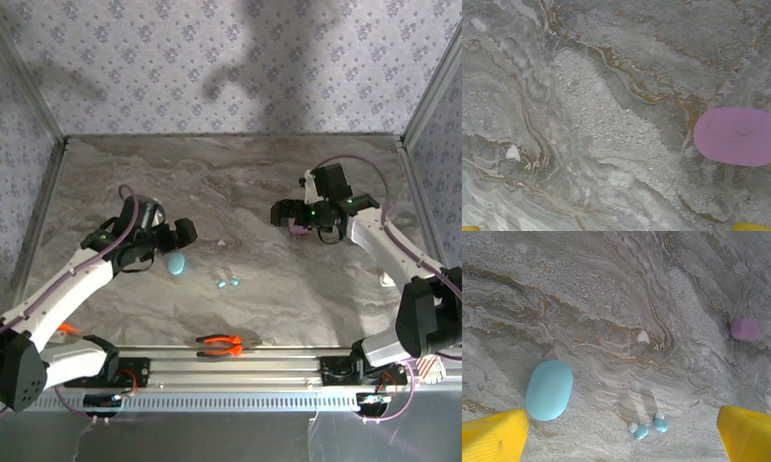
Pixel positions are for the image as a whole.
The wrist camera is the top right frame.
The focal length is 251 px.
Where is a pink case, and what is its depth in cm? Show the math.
Location: (740, 136)
Edges: (738, 165), (742, 108)
Size in the image = √((742 − 738)² + (165 − 108)²) = 57 px
True size ≈ 4.1 cm
Distance from the camera = focal length × true size / size in the image = 251 × 4.1 / 57 = 18.1 cm
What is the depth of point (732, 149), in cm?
17.5
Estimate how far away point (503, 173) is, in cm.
29.4
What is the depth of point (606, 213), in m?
0.239
